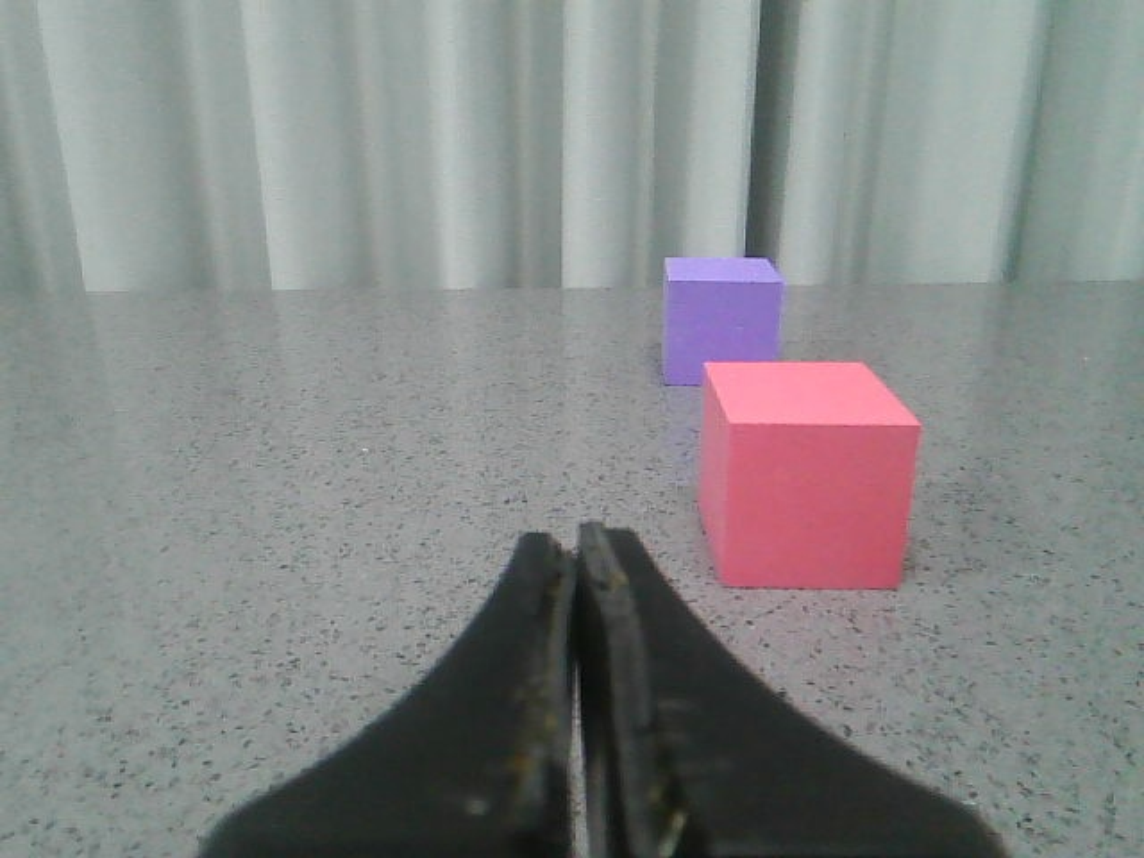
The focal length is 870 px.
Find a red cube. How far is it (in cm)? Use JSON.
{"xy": [808, 454], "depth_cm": 27.9}
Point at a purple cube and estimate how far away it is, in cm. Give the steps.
Location: (721, 302)
Endpoints: (664, 321), (778, 321)
Apparent size = 778 - 664 = 114 px
Physical size: about 6.1 cm
Depth = focal length * physical size / apparent size = 870 * 6.1 / 114 = 46.6 cm
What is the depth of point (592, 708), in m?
0.101
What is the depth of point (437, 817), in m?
0.057
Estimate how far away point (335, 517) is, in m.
0.344
